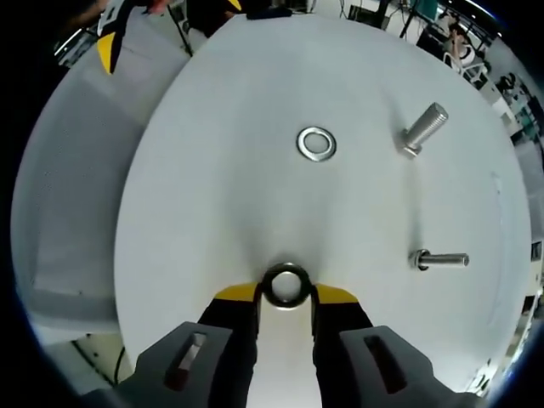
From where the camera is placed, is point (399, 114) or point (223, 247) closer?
point (223, 247)

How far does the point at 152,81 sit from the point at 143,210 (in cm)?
20.8

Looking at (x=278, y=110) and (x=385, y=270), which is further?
(x=278, y=110)

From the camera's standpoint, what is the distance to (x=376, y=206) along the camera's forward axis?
0.14 m

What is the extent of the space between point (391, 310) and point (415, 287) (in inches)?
1.29

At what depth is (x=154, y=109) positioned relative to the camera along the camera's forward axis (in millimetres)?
182

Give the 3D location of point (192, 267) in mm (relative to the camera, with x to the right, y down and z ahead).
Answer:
(-71, 49, 130)

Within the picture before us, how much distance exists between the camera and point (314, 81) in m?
0.17

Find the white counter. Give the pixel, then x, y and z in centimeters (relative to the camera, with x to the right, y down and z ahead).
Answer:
(213, 170), at (-5.7, -3.3, 14.8)

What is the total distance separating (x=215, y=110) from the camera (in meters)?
0.17

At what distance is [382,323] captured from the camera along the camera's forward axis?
0.12 m

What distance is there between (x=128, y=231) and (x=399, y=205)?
26.7cm

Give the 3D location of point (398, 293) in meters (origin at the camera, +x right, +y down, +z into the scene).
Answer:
(0.106, 0.076, 0.121)

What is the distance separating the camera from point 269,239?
135 millimetres

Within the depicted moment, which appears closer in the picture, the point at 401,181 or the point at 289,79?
the point at 401,181

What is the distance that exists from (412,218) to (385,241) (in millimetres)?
41

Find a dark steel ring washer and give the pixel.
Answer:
(286, 285)

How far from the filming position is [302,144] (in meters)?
0.15

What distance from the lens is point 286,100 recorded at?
0.543ft
